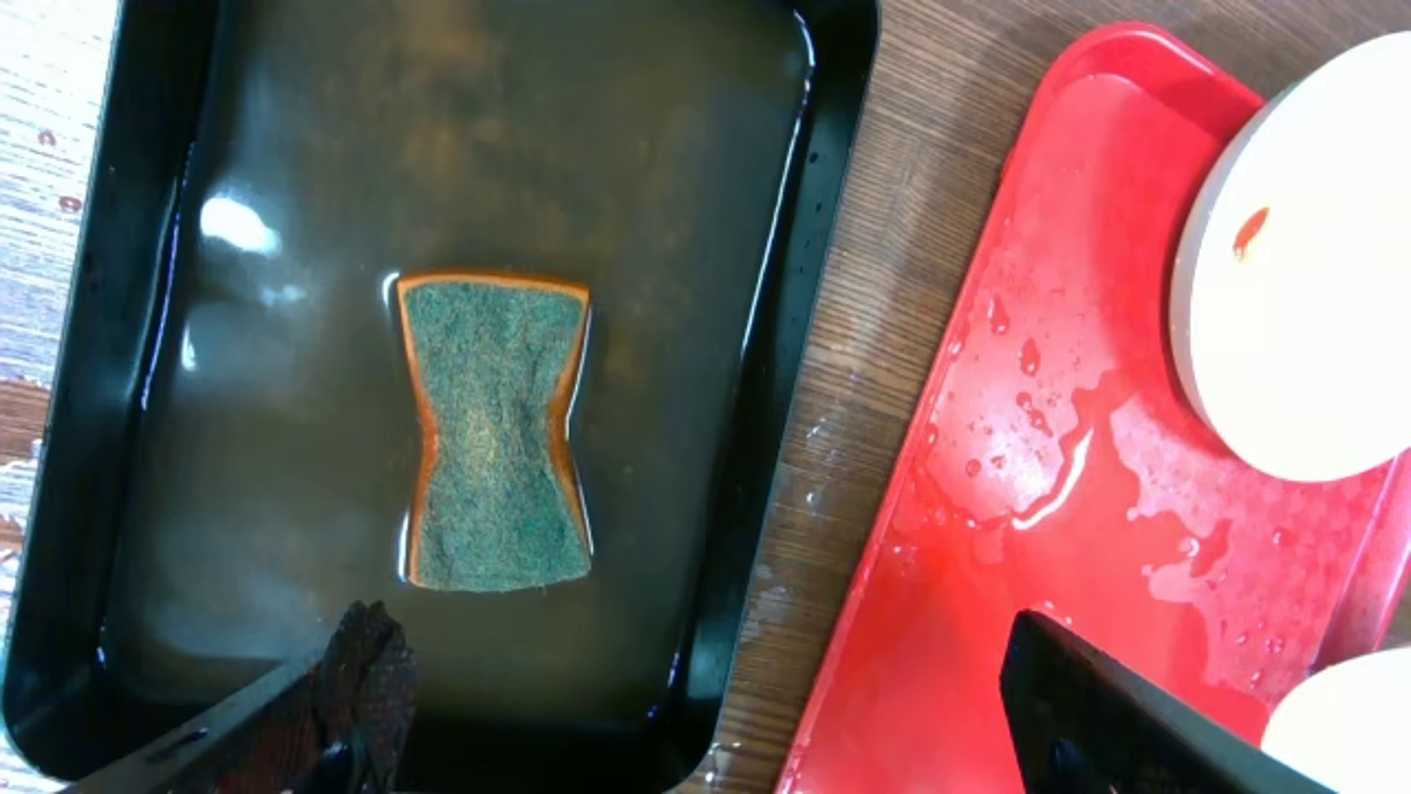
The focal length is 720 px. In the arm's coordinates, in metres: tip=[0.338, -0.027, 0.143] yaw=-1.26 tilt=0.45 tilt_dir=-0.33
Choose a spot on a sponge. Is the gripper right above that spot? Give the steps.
Sponge: at (497, 431)
Going straight down, the gripper lands at: (579, 456)
Error right in the picture ~ -0.026 m
Error up in the picture ~ 0.014 m
Picture right, in the arm's axes = (cos(yaw), sin(yaw)) = (cos(-1.26), sin(-1.26)) = (0.306, -0.952)
Picture up, in the arm's axes = (-sin(yaw), cos(yaw)) = (0.952, 0.306)
Move = error right * picture right + error up * picture up = -0.026 * (0.306, -0.952) + 0.014 * (0.952, 0.306) = (0.005, 0.029) m
Goal = tip + move = (0.338, -0.027) + (0.005, 0.029) = (0.343, 0.002) m
Length of the move = sqrt(0.005**2 + 0.029**2) = 0.029 m
Lined up (within 0.02 m)? 0.029 >= 0.02, so no
